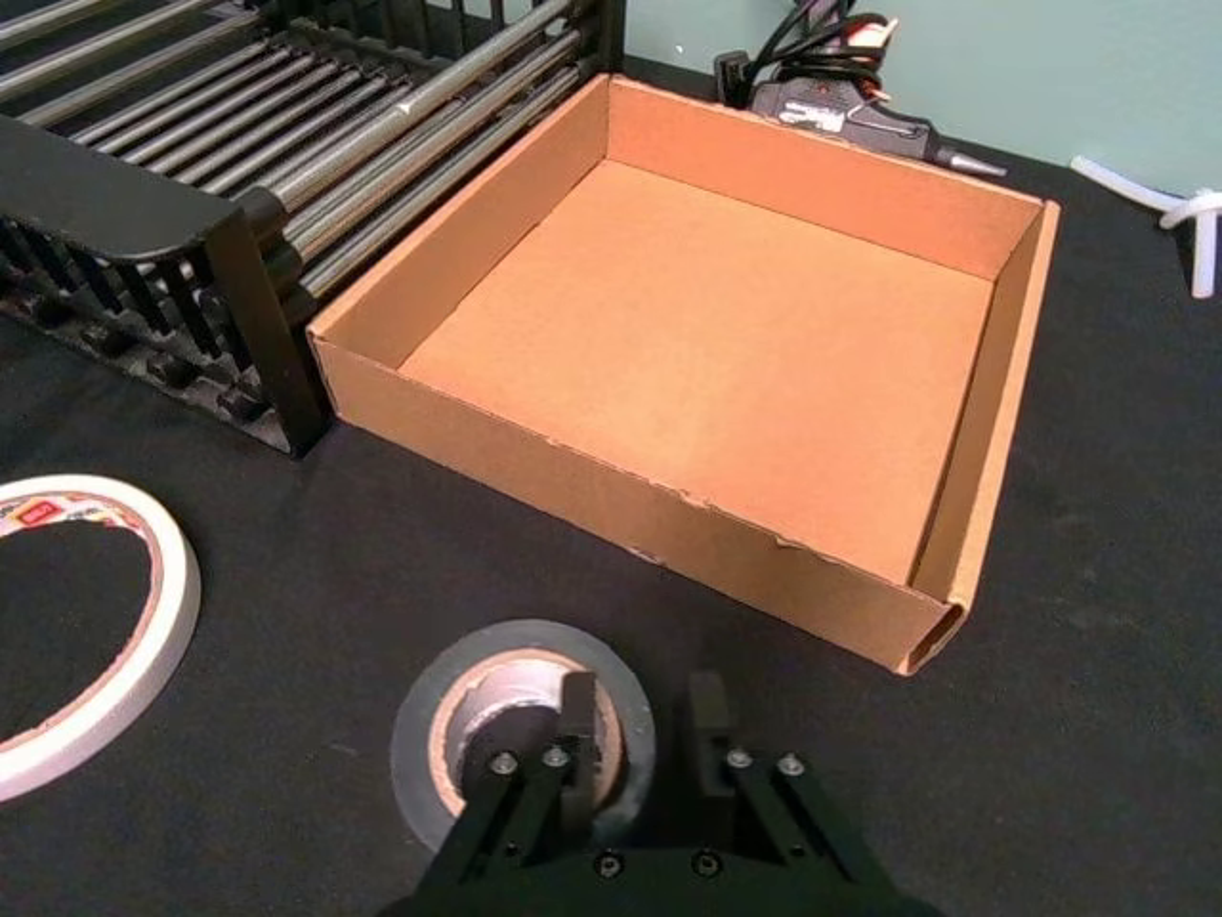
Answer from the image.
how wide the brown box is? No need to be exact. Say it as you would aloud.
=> one hundred ninety-nine millimetres
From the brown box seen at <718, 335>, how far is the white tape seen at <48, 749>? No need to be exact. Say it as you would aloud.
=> two hundred thirty-eight millimetres
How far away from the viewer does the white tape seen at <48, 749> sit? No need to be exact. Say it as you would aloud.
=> one hundred seventy-six millimetres
